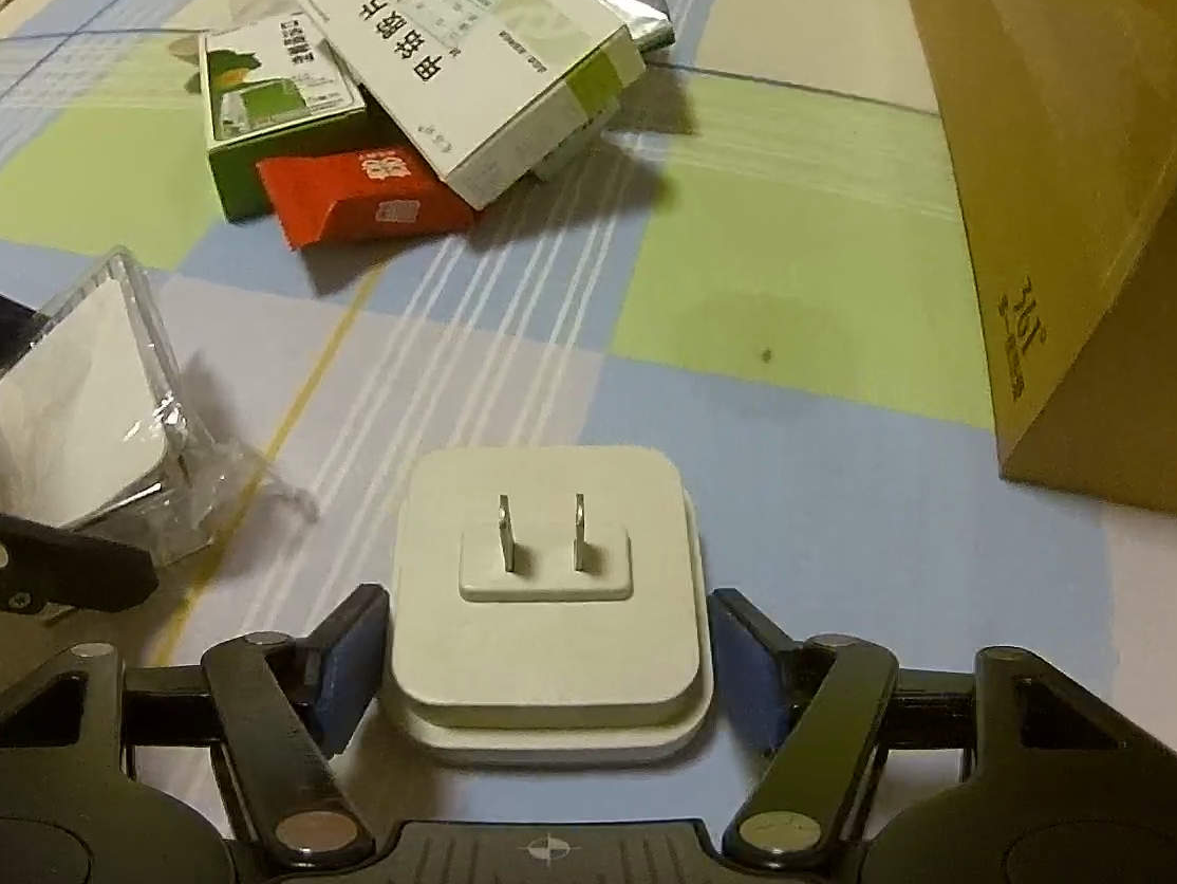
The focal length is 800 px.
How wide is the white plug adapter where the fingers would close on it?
2.1 in
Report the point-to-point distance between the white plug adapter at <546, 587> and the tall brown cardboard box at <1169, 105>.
6.0 in
